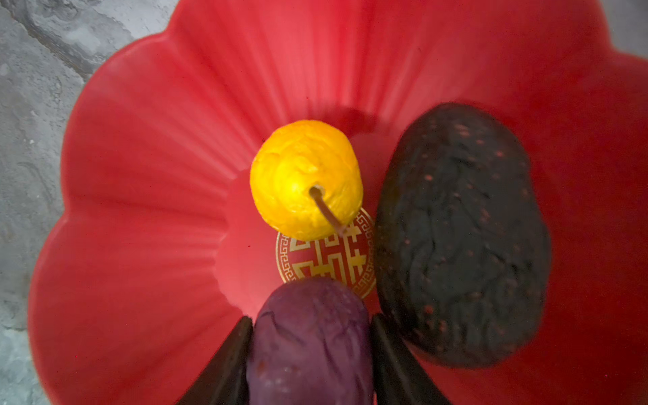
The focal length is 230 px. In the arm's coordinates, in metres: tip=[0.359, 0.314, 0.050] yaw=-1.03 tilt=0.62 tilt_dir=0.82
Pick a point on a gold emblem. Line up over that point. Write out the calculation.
Gold emblem: pixel (325, 258)
Spot straight below the gripper: (305, 327)
Error right in the image ~ 0.004 m
Error up in the image ~ 0.023 m
Image right, in the arm's axes = (cos(yaw), sin(yaw)) = (cos(-1.03), sin(-1.03)) = (0.515, -0.857)
Image up, in the arm's axes = (-sin(yaw), cos(yaw)) = (0.857, 0.515)
Move = error right * image right + error up * image up = 0.004 * (0.515, -0.857) + 0.023 * (0.857, 0.515) = (0.022, 0.008) m
Goal = tip + move = (0.359, 0.314) + (0.022, 0.008) = (0.381, 0.322) m
Length of the move = sqrt(0.022**2 + 0.008**2) = 0.023 m
Lined up before the move (within 0.02 m)? 0.023 >= 0.02, so no
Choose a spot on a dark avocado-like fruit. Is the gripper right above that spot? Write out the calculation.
Dark avocado-like fruit: pixel (462, 250)
Spot straight below the gripper: (305, 327)
Error right in the image ~ 0.052 m
Error up in the image ~ 0.033 m
Image right, in the arm's axes = (cos(yaw), sin(yaw)) = (cos(-1.03), sin(-1.03)) = (0.515, -0.857)
Image up, in the arm's axes = (-sin(yaw), cos(yaw)) = (0.857, 0.515)
Move = error right * image right + error up * image up = 0.052 * (0.515, -0.857) + 0.033 * (0.857, 0.515) = (0.055, -0.028) m
Goal = tip + move = (0.359, 0.314) + (0.055, -0.028) = (0.414, 0.286) m
Length of the move = sqrt(0.055**2 + (-0.028)**2) = 0.062 m
Lined up (within 0.02 m)? 0.062 >= 0.02, so no
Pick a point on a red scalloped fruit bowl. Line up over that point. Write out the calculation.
Red scalloped fruit bowl: pixel (156, 265)
Spot straight below the gripper: (305, 327)
Error right in the image ~ -0.087 m
Error up in the image ~ 0.021 m
Image right, in the arm's axes = (cos(yaw), sin(yaw)) = (cos(-1.03), sin(-1.03)) = (0.515, -0.857)
Image up, in the arm's axes = (-sin(yaw), cos(yaw)) = (0.857, 0.515)
Move = error right * image right + error up * image up = -0.087 * (0.515, -0.857) + 0.021 * (0.857, 0.515) = (-0.027, 0.085) m
Goal = tip + move = (0.359, 0.314) + (-0.027, 0.085) = (0.332, 0.399) m
Length of the move = sqrt((-0.027)**2 + 0.085**2) = 0.089 m
Lined up before the move (within 0.02 m)? 0.089 >= 0.02, so no
